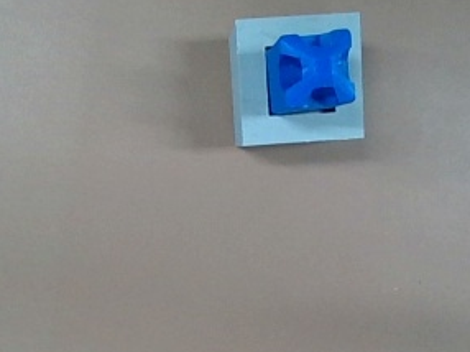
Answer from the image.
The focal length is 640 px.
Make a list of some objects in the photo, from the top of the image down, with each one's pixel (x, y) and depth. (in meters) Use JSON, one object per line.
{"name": "blue plastic block", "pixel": [250, 38], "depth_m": 0.453}
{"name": "blue plastic block", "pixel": [306, 74], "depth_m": 0.423}

